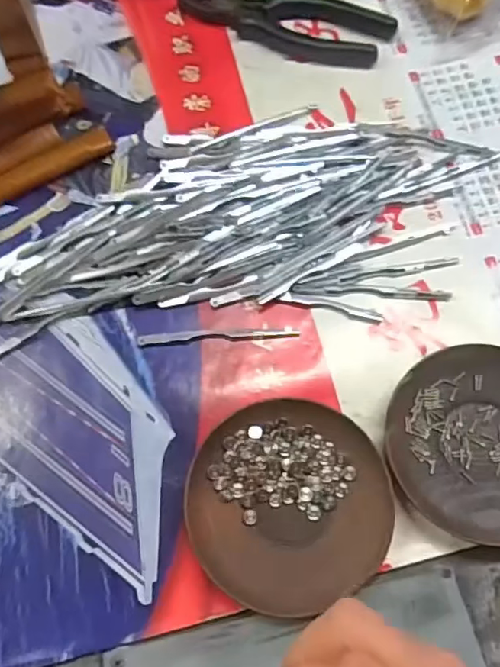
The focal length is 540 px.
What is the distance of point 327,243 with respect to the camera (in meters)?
0.37

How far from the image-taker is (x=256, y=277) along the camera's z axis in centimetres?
36.3

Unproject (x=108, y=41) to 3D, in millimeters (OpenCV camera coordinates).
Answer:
(-111, -229, 439)

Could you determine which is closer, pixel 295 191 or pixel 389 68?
pixel 295 191

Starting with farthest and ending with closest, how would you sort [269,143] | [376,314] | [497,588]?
[269,143], [376,314], [497,588]

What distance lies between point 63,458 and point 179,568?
0.317 ft

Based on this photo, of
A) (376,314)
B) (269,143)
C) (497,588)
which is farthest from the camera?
(269,143)

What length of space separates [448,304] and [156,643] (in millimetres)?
271

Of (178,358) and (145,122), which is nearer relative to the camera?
(178,358)

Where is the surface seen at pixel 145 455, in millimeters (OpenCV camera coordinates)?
(-63, 74, 327)

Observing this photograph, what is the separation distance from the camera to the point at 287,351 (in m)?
0.35

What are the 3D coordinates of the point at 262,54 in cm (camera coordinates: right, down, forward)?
(1.0, -21.9, 43.7)

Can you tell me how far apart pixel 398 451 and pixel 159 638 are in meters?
0.17

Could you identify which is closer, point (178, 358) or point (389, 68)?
point (178, 358)

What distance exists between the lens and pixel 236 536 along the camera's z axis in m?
0.30

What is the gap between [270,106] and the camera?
42.0cm

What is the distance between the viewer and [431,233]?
1.251 feet

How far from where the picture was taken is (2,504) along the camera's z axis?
1.044 ft

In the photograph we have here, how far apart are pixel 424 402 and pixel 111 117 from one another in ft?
0.99

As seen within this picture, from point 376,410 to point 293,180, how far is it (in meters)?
0.17

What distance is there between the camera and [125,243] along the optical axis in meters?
0.37

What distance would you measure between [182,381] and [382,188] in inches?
7.64

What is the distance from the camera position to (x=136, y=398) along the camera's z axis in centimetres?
33.9
